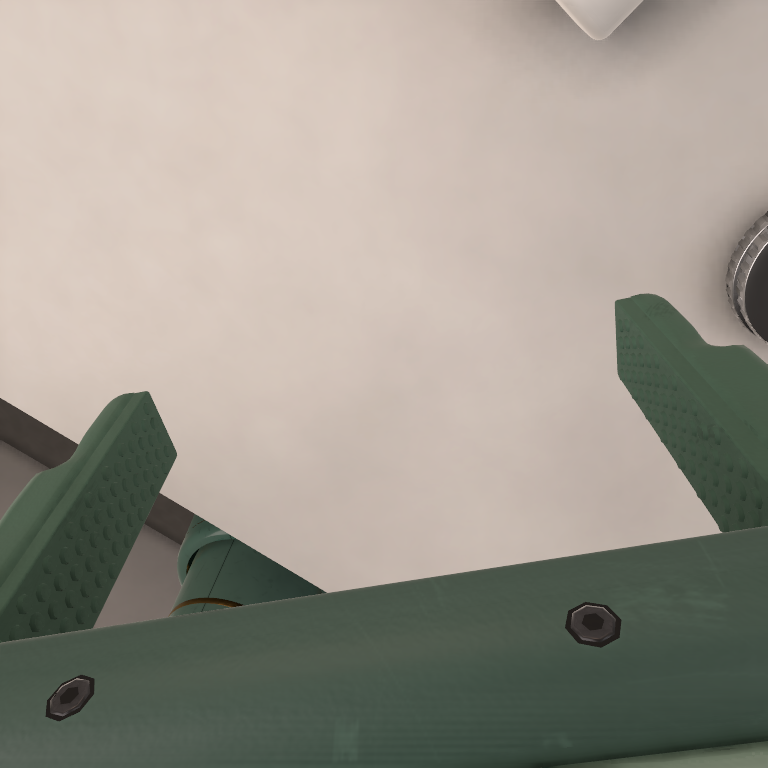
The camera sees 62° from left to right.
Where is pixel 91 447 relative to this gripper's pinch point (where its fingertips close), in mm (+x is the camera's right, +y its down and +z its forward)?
(-61, 14, -19)

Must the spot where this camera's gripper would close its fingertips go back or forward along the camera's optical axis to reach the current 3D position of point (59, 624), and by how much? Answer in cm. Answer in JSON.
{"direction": "back", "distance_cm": 4.6}

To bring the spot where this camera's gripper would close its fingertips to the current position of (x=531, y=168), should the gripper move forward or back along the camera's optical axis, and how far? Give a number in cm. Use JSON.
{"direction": "forward", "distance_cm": 20.5}

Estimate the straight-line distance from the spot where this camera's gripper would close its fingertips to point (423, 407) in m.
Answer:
0.306

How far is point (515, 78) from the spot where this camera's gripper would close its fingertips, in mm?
254

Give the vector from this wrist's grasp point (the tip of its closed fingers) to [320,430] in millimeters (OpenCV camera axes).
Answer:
(-48, 36, 334)

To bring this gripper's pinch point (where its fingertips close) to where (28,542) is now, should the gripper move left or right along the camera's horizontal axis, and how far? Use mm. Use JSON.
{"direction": "left", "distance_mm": 60}

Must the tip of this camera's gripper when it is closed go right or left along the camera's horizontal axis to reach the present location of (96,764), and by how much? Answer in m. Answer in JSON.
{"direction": "left", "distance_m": 0.024}

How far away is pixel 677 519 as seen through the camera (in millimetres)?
466

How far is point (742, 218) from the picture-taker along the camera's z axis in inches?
13.77

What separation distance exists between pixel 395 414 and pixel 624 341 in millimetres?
332

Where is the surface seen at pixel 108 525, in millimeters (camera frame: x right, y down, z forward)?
(-55, 28, 126)

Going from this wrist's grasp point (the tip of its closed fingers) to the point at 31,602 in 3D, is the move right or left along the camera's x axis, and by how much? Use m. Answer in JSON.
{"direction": "left", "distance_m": 0.055}

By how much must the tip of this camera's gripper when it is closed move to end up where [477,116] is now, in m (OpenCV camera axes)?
(0.052, -0.147, 0.196)

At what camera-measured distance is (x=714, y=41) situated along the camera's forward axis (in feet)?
1.018

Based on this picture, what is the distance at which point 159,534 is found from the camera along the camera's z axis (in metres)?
1.896

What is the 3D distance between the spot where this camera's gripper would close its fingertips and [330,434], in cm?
33.9

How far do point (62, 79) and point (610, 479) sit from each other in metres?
0.445

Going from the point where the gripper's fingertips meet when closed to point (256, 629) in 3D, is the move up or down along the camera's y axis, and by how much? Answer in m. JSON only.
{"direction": "down", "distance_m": 0.025}

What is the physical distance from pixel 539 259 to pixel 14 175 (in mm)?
349
